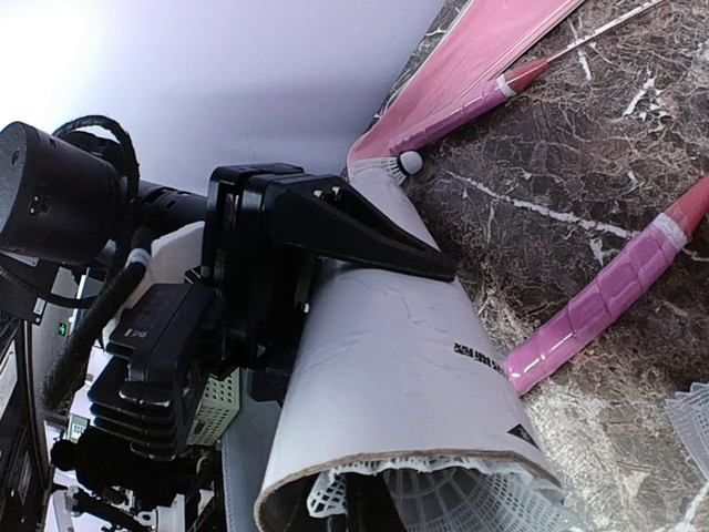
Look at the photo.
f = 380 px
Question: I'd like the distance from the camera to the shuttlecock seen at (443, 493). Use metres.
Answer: 0.099 m.

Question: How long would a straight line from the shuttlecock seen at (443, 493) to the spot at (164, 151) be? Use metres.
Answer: About 0.644 m.

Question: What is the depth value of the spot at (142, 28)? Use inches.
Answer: That's 18.0 in.

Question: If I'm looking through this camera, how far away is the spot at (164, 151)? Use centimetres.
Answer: 57.9 cm, roughly.

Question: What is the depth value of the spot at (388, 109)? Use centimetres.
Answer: Its depth is about 49.4 cm.

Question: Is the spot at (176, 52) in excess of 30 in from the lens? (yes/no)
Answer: No.

